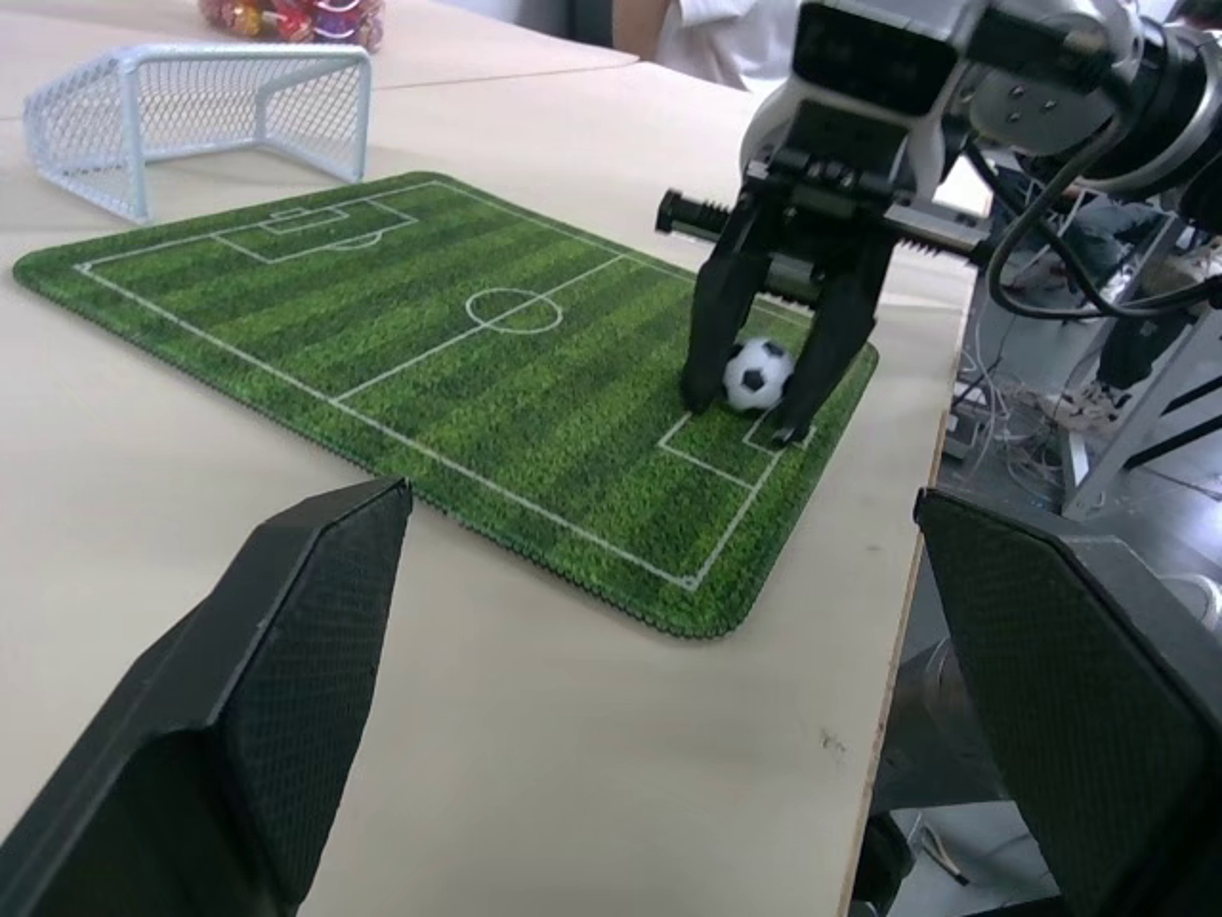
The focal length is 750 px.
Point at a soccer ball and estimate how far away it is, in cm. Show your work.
Pixel: (760, 367)
Opposite edges: (758, 339), (758, 409)
Span in the image = 409 - 339 = 70 px
True span ~ 2.3 cm
Depth = focal length * true span / span in the image = 750 * 2.3 / 70 = 24.6 cm
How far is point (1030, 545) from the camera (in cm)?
7.7
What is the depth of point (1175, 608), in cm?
6.6
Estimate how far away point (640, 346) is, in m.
0.273
